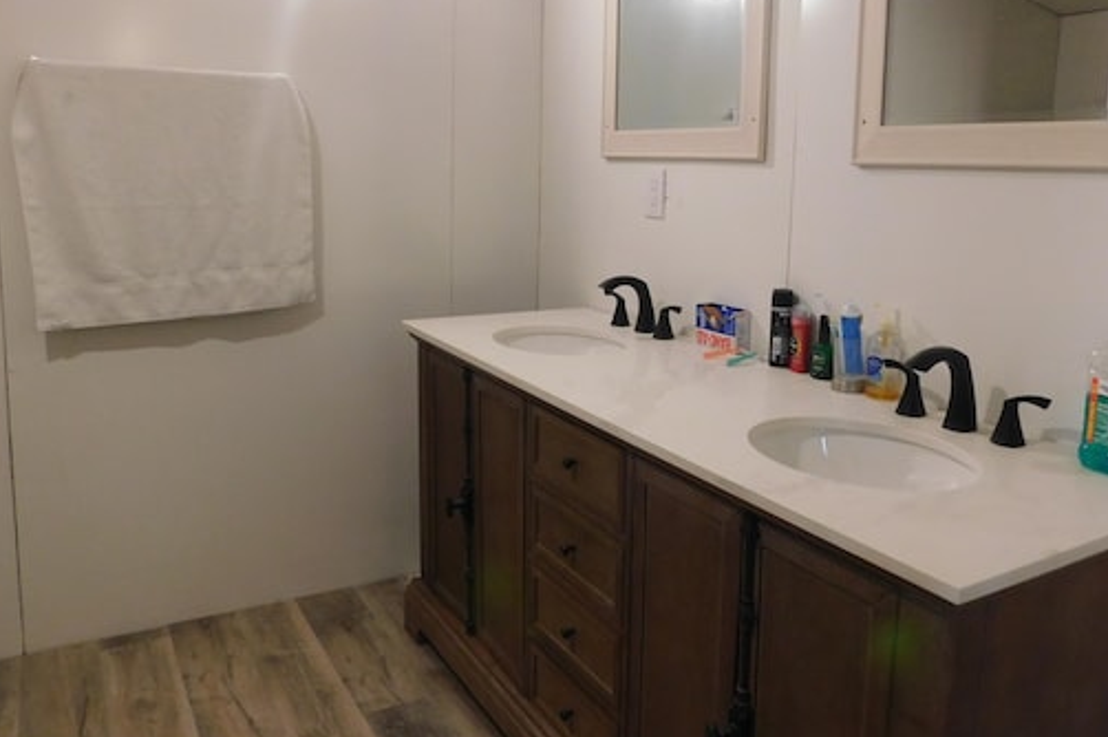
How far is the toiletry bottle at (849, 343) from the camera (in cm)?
167.3
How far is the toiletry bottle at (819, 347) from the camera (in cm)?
176.4
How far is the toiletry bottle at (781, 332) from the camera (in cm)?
184.2
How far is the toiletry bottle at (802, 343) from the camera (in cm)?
181.2
